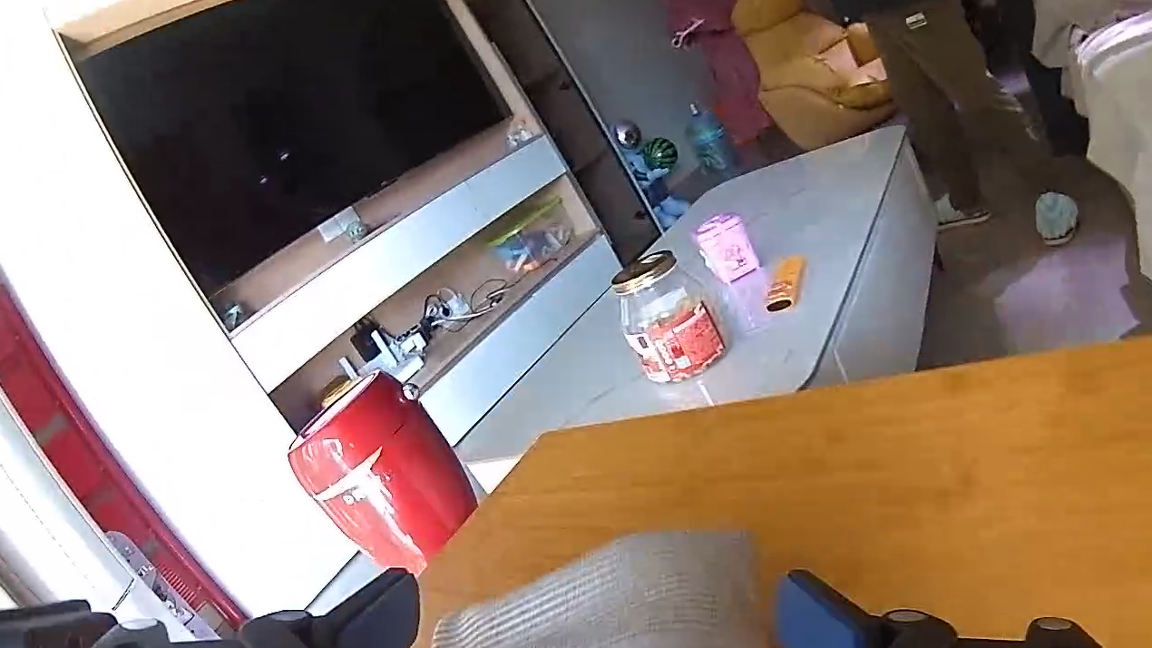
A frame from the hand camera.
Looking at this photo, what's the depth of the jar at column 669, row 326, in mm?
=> About 805 mm
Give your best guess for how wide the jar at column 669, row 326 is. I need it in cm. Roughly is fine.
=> About 11 cm
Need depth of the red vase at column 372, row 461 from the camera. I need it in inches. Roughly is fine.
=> About 41 in
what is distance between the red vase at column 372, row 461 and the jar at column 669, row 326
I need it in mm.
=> About 535 mm
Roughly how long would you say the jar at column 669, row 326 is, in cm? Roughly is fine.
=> About 16 cm
